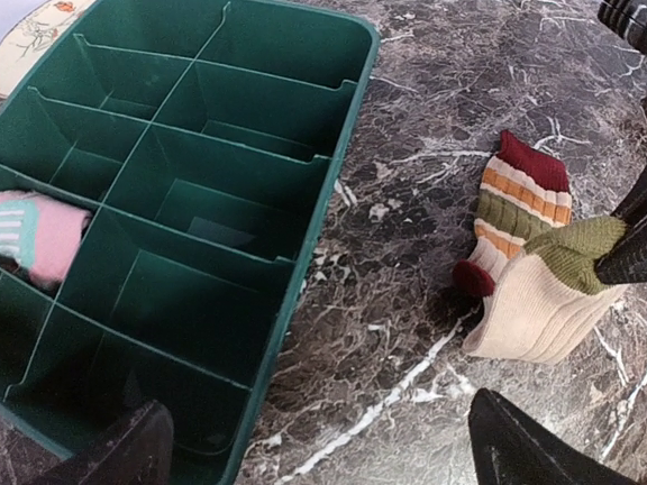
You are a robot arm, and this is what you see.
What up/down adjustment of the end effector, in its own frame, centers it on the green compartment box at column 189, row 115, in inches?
1.9 inches up.
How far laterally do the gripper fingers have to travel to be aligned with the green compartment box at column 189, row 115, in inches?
3.7 inches left.
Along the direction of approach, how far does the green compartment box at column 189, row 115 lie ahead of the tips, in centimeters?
20.9 centimeters.
